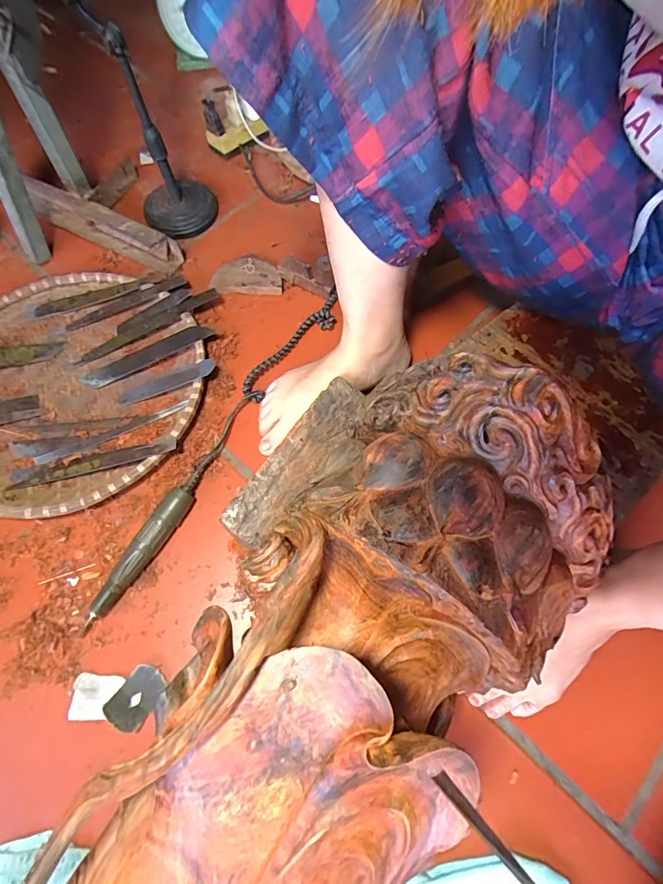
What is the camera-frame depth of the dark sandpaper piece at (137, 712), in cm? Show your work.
Opposite edges: (137, 667), (136, 731)
Physical span parallel to the image plane: about 6.0 cm
Apparent span = sqrt((137 - 136)^2 + (731 - 667)^2) = 64 px
Focal length: about 420 px
Depth = focal length * physical span / apparent span = 420 * 6.0 / 64 = 39.4 cm
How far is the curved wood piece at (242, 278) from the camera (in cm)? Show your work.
Opposite edges: (210, 281), (283, 283)
Physical span parallel to the image plane: about 10.3 cm
Apparent span = sqrt((283 - 210)^2 + (283 - 281)^2) = 73 px
Depth = focal length * physical span / apparent span = 420 * 10.3 / 73 = 59.3 cm
